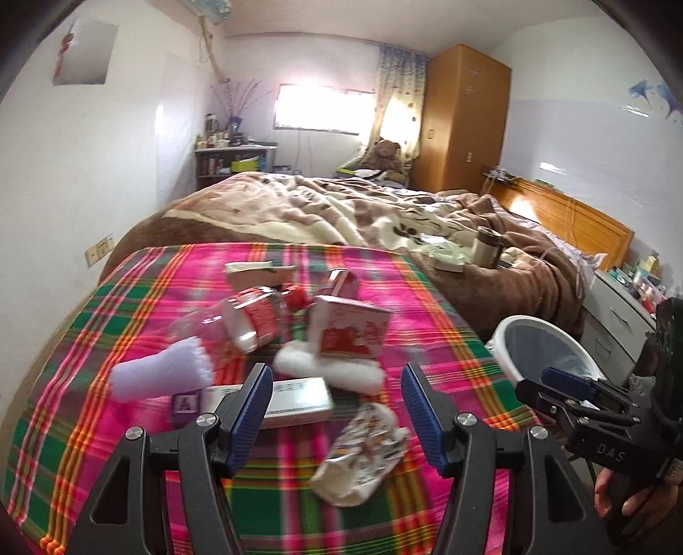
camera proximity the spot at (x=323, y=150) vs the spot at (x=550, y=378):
spot at (x=550, y=378)
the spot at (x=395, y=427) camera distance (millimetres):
179
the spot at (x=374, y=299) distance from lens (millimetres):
372
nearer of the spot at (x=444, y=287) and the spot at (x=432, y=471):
spot at (x=432, y=471)
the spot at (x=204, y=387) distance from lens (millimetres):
170
